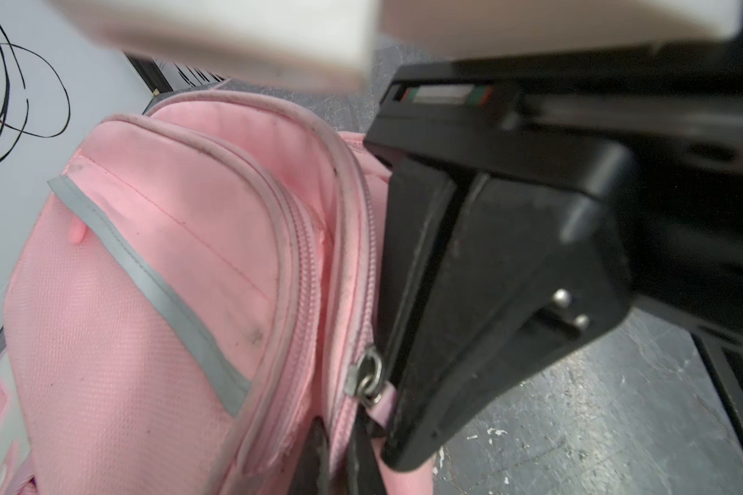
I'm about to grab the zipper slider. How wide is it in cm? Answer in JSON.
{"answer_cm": 1.1}
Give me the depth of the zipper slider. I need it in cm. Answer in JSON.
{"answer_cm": 8.3}
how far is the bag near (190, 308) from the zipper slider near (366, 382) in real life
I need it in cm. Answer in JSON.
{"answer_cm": 6.8}
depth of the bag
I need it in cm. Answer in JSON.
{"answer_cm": 11.0}
